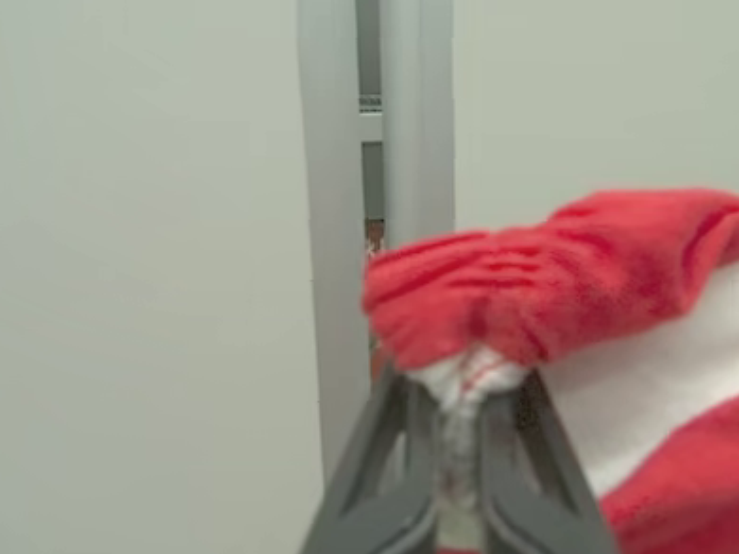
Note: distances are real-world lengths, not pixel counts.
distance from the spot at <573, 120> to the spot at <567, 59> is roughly 3.5 centimeters
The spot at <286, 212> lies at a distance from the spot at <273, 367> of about 8.1 centimeters.
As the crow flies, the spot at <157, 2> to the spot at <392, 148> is 13.8 centimeters.
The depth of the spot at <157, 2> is 45.5 centimeters.
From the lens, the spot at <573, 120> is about 55.2 centimeters away.
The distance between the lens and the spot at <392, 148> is 50.3 centimeters.
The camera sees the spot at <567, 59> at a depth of 54.6 centimeters.
